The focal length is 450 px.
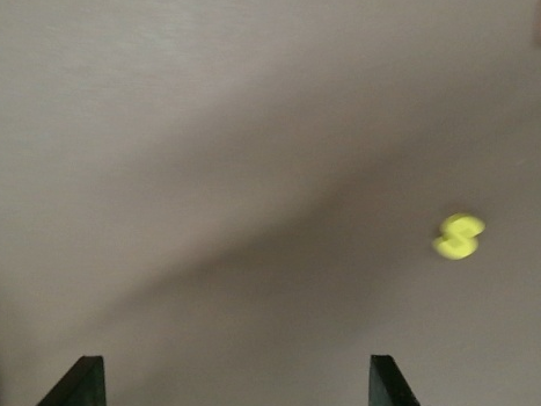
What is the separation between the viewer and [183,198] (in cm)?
24.6

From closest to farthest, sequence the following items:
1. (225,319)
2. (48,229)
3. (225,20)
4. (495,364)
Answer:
(225,20) → (48,229) → (225,319) → (495,364)

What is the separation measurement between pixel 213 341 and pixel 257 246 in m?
0.066

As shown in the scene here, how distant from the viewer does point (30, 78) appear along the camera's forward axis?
224 millimetres

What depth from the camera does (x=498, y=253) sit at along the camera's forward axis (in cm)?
27.0

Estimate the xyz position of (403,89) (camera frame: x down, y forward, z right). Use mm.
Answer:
(-61, 240, 71)

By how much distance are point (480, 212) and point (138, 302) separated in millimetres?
206

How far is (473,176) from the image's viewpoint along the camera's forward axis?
25.6 centimetres

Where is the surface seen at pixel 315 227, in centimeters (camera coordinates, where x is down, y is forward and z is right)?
(1.4, 25.7, 2.6)

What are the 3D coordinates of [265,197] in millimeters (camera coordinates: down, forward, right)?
(-3, 250, -3)

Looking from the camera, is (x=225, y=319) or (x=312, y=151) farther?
(x=225, y=319)

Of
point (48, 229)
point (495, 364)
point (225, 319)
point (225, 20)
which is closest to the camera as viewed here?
point (225, 20)

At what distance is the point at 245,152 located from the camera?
0.242m

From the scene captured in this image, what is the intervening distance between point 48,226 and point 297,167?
14.1cm

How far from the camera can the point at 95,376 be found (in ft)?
0.472

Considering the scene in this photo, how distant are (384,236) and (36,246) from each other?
196 millimetres

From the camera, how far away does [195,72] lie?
23.0cm

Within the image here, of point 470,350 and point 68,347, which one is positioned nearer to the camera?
point 68,347

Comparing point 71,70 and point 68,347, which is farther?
point 68,347

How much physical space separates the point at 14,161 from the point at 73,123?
0.038 m

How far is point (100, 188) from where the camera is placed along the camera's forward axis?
9.50 inches

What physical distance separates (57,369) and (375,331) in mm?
193

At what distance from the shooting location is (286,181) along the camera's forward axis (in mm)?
248
